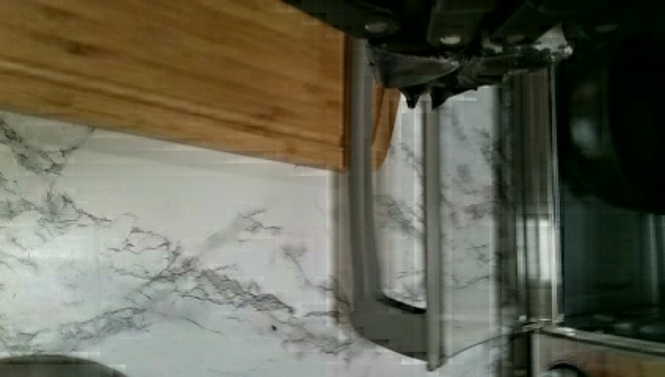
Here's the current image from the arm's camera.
The camera is separated from pixel (240,223) by 316 mm.
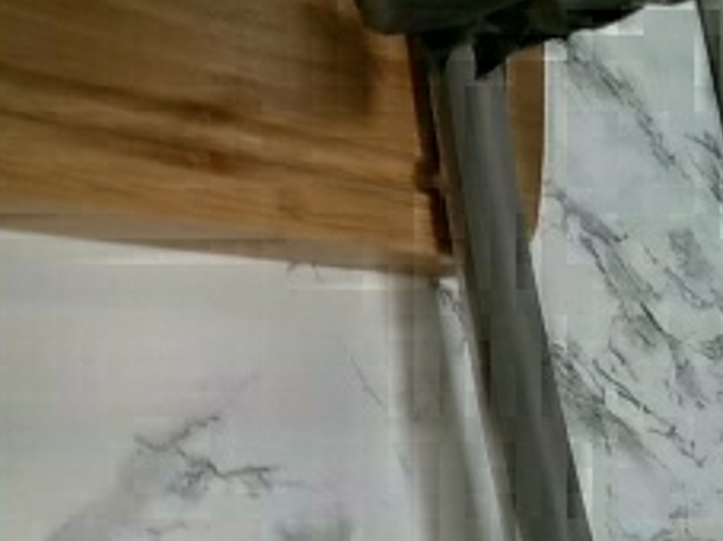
The camera is separated from pixel (415,68) by 232 mm.
